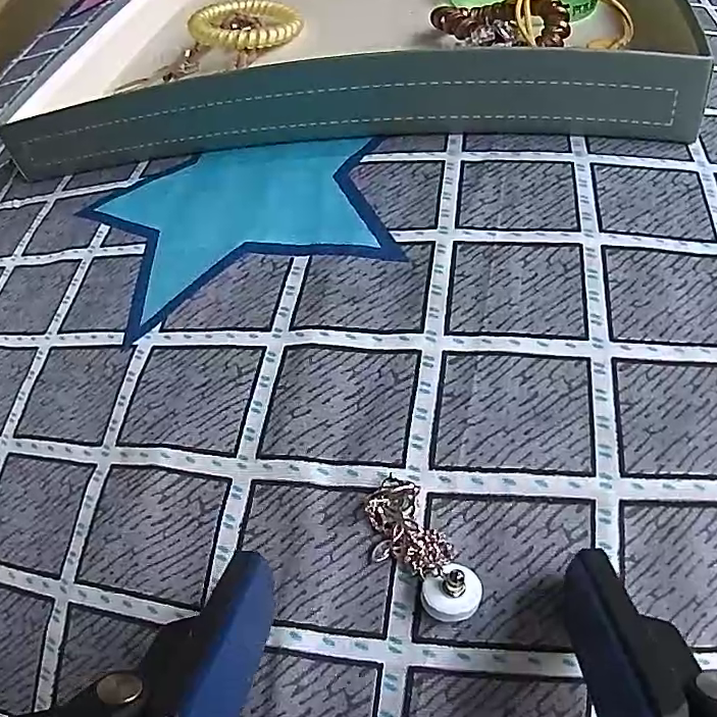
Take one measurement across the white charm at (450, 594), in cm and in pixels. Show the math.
Actual size ≈ 1.3 cm
Endpoints: (425, 608), (480, 580)
Apparent size = √((480 - 425)² + (608 - 580)²) = 62 px
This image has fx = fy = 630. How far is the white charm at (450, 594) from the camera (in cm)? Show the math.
Distance from the camera = focal length · actual size / apparent size = 630 · 1.3 / 62 = 13.2 cm
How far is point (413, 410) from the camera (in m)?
0.151
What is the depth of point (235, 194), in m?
0.207
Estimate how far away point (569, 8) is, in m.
0.237
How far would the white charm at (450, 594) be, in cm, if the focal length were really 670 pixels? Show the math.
Distance from the camera = focal length · actual size / apparent size = 670 · 1.3 / 62 = 14.0 cm
